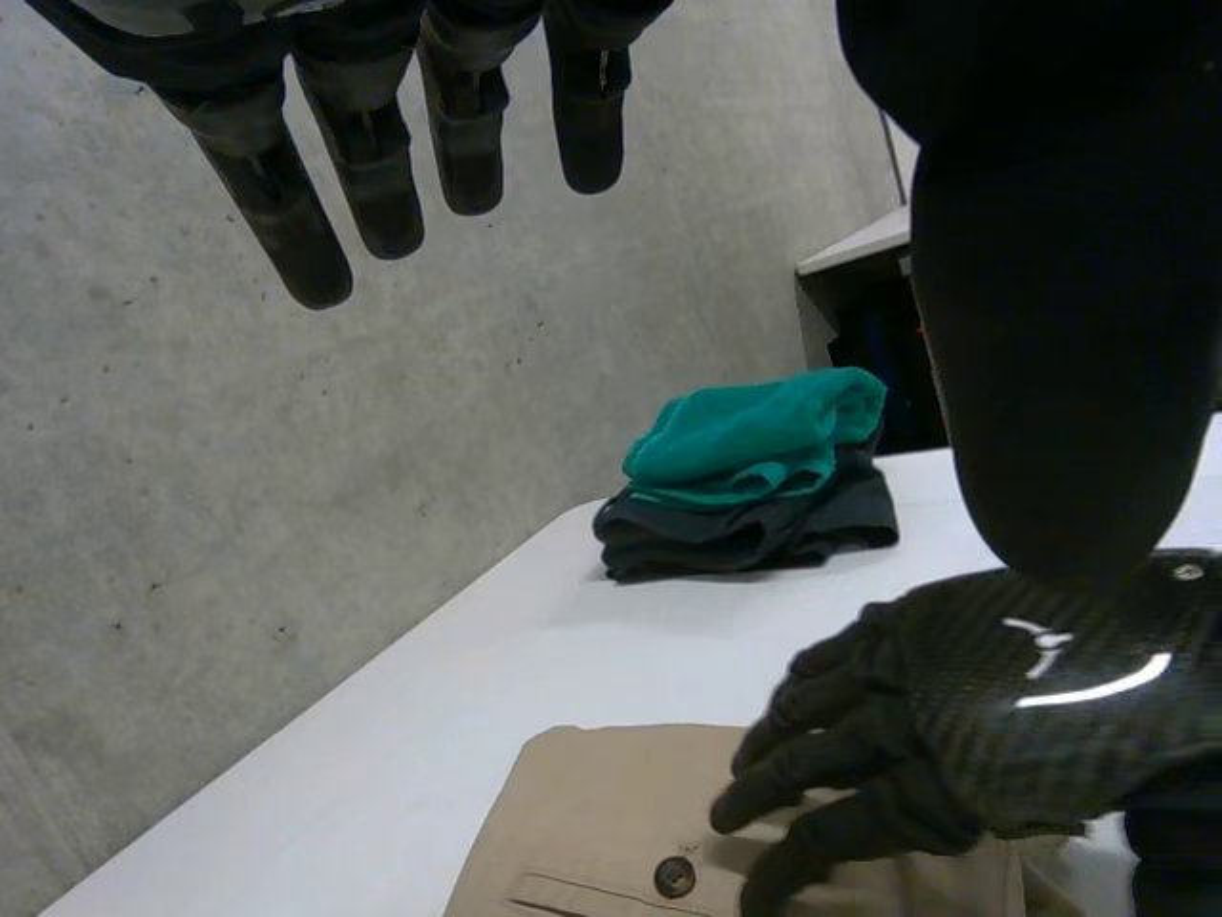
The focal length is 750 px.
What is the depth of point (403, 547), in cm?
81.0
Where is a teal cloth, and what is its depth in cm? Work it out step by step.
Location: (722, 447)
Endpoints: (624, 463), (876, 421)
Size in pixels = √((876 − 624)² + (463 − 421)²) = 255 px
Real size ≈ 22.8 cm
Depth = focal length × real size / size in pixels = 750 × 22.8 / 255 = 67.1 cm
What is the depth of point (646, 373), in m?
1.217
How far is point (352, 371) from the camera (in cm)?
78.6
